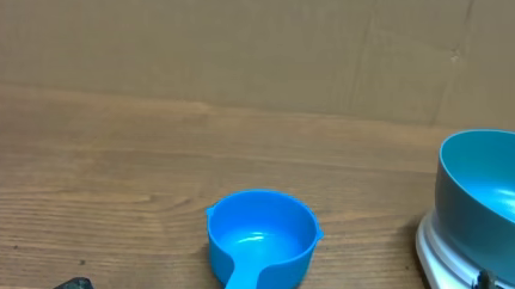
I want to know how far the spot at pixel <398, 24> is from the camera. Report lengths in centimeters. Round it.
Around 56 cm.
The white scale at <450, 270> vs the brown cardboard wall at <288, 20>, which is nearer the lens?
The nearer one is the white scale.
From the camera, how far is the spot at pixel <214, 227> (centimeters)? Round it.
Around 31 cm.
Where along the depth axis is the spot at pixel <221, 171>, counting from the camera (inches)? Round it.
Estimated at 18 in.
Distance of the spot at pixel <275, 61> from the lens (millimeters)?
592 mm.
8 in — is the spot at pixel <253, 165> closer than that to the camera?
no
